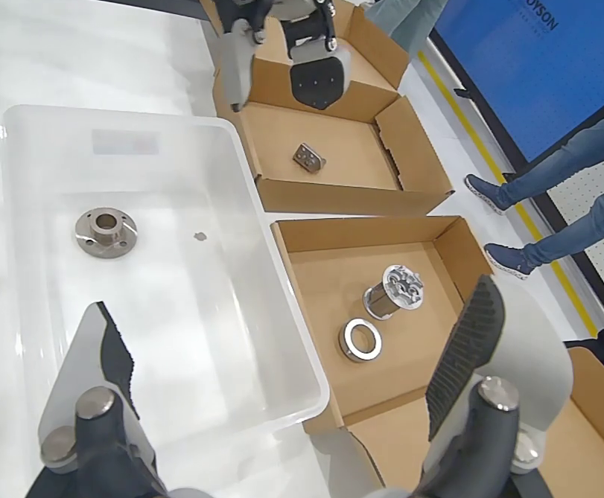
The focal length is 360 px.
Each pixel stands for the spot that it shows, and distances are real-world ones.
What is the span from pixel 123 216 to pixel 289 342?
0.682ft

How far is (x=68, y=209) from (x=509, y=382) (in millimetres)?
396

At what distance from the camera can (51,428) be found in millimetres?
76

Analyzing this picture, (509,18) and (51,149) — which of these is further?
(509,18)

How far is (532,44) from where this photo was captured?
1806 mm

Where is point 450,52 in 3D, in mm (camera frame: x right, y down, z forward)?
(917, -1217, 2203)

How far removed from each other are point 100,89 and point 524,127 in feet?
6.96

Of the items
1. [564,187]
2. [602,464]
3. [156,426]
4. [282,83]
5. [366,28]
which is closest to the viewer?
[156,426]

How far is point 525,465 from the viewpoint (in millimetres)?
71

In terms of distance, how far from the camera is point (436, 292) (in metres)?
0.51

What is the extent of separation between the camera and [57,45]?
44.3 centimetres

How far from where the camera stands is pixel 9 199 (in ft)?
0.82

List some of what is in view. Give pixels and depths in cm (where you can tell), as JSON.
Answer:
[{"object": "clear plastic tray", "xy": [198, 348]}, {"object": "small metal bracket", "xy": [309, 157], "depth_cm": 51.3}]

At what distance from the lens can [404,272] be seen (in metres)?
0.43

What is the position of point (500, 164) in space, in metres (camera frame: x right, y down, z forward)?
(1.155, -0.480, 2.064)

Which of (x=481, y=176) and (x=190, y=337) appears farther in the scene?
(x=481, y=176)

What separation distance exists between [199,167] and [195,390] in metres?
0.24

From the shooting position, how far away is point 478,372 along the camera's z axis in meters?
0.08
